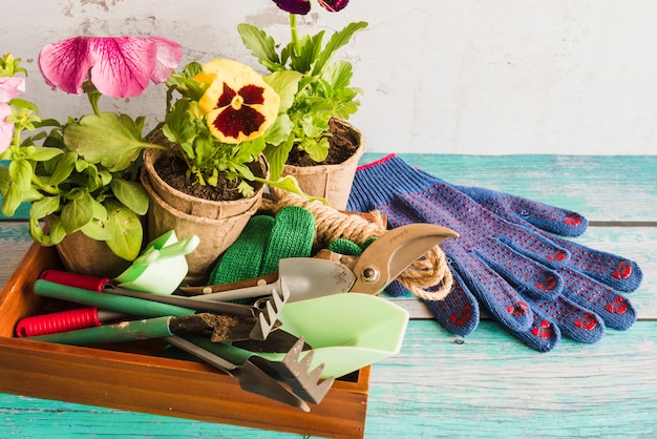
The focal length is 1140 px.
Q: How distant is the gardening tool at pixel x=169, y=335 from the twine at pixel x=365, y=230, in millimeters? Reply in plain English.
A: My estimate is 169 millimetres.
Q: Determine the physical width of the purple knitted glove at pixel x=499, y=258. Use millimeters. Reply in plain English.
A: 119 millimetres, roughly.
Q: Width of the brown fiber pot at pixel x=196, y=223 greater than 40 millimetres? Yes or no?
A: yes
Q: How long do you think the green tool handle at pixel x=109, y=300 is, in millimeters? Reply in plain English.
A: 106 millimetres end to end.
